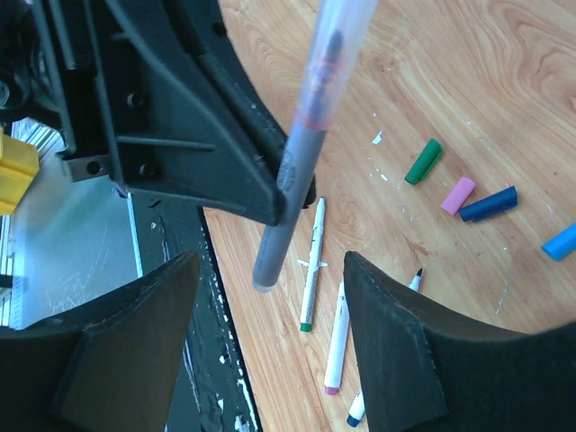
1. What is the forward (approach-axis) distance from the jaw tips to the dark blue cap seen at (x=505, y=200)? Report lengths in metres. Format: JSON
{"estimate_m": 0.092}
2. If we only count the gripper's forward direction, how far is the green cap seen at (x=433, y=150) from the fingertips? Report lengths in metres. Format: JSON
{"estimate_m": 0.152}
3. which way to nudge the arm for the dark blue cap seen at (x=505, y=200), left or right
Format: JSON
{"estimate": "right"}
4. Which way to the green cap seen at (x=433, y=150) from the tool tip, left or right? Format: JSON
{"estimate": "right"}
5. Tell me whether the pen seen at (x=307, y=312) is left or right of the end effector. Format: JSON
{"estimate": "right"}
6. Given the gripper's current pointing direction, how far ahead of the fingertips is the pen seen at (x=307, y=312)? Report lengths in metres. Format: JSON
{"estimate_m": 0.057}
